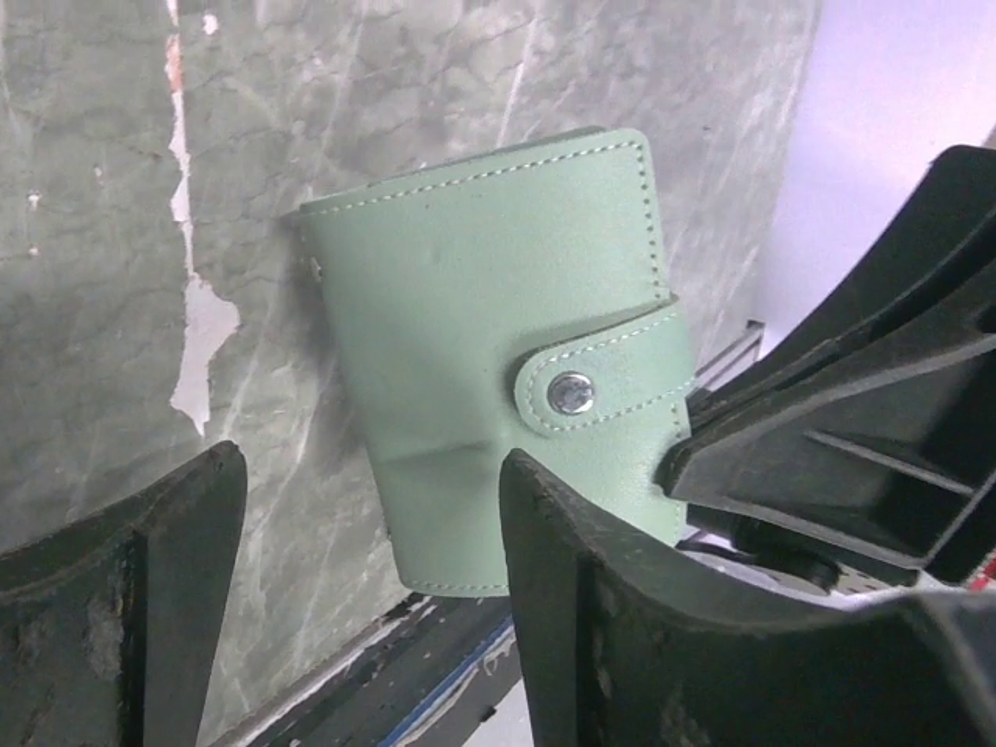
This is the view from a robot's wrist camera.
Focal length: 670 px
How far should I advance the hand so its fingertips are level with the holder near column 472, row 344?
2.2 centimeters
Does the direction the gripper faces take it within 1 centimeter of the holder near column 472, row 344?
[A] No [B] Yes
A
